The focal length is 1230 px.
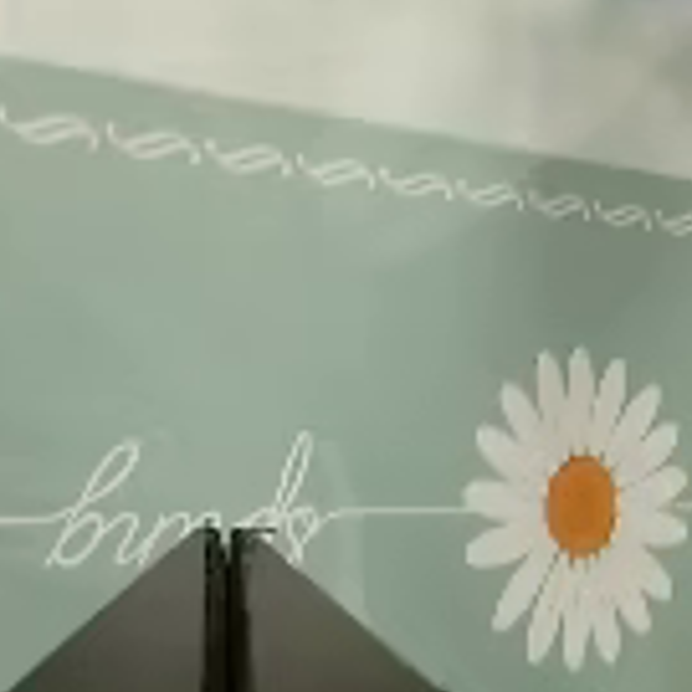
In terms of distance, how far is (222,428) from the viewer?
1.291ft

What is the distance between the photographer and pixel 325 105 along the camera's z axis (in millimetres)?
425

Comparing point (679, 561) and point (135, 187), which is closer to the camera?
point (135, 187)

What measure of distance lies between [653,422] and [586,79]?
14.1cm

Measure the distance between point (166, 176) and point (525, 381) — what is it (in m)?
0.165

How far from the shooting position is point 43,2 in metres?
0.365

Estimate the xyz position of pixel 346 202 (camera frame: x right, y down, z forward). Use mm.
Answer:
(0, -49, 428)

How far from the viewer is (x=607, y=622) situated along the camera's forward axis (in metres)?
0.490

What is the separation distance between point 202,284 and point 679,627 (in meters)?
0.257

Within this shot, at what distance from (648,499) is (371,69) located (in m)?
0.208

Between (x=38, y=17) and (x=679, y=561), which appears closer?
(x=38, y=17)

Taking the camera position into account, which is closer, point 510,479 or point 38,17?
point 38,17

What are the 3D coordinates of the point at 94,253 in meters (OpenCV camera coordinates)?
(-0.076, -0.028, 0.371)

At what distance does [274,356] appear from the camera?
0.407 meters

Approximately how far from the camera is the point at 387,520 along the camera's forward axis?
430 millimetres

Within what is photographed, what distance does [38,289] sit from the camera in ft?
1.177

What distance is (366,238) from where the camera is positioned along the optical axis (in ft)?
1.419

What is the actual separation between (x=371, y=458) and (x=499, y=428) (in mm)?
61

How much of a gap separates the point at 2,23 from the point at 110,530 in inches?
6.07

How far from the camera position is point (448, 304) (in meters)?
0.452

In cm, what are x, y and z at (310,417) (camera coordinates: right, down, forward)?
(-1.2, 2.4, 41.4)
